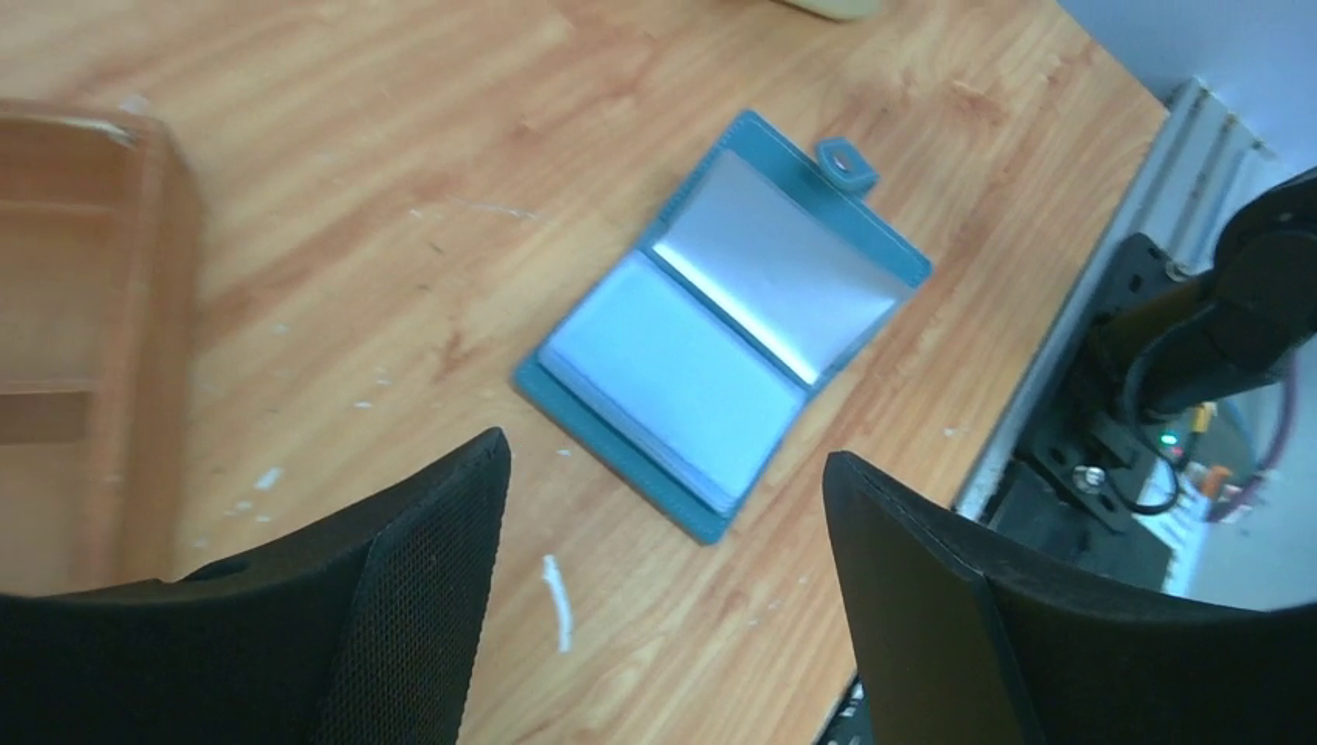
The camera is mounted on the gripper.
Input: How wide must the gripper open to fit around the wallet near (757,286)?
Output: 10.1 cm
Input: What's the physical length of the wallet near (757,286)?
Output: 15.4 cm
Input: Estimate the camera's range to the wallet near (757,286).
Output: 27.9 cm
